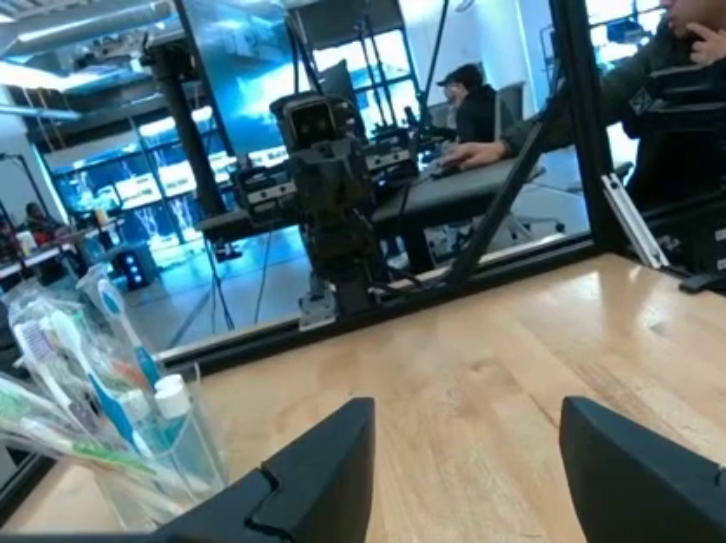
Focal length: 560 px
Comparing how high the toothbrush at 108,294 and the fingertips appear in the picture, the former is higher.
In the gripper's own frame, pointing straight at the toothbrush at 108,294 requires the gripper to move down.
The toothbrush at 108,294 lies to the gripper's left.
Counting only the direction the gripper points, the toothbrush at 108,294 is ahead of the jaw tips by 26.7 centimeters.
